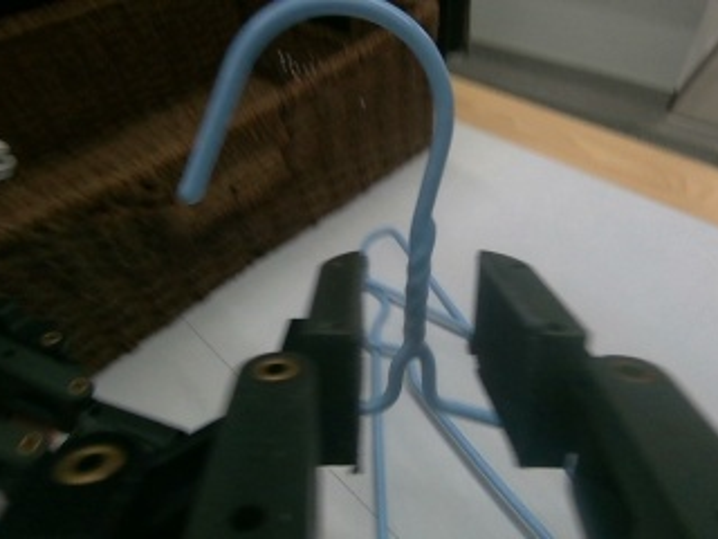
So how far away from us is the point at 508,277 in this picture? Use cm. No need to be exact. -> 9cm
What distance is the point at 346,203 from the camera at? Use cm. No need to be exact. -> 38cm
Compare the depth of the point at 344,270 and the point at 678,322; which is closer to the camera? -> the point at 344,270
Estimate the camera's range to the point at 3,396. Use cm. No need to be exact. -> 17cm
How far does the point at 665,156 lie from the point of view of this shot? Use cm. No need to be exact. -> 42cm
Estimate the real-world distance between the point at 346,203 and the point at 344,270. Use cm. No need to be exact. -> 29cm
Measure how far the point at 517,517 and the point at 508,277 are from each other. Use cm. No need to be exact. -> 18cm
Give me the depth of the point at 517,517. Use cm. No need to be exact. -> 23cm
